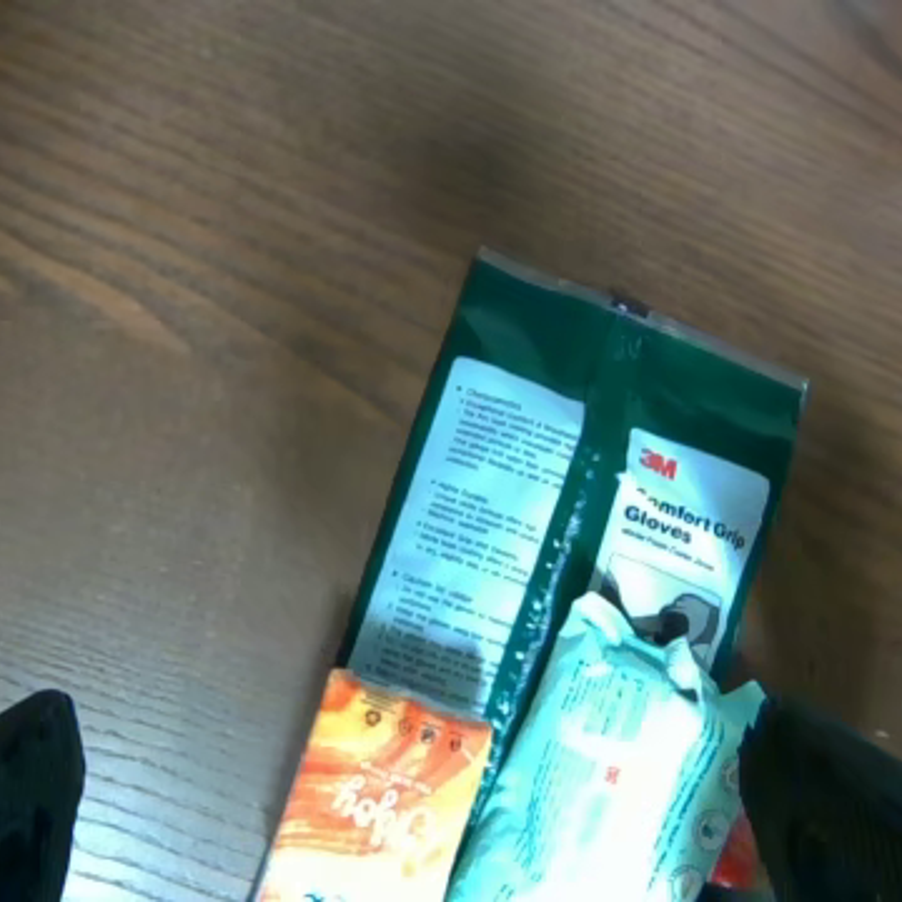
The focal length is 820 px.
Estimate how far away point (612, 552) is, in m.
0.282
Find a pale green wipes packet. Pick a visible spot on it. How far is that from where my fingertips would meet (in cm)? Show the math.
Where the fingertips would meet: at (398, 740), depth ≈ 9.5 cm
Pale green wipes packet: at (615, 798), depth ≈ 24.5 cm
Ahead = object depth - fingertip depth = 24.5 - 9.5 = 15.0 cm
Right of the fingertips ≈ 6.4 cm
Down from the fingertips ≈ 7.1 cm
Straight-line distance = sqrt(ahead^2 + right^2 + down^2) = sqrt(15.0^2 + 6.4^2 + 7.1^2) = 17.8 cm
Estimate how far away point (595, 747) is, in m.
0.246
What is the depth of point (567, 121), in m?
0.317
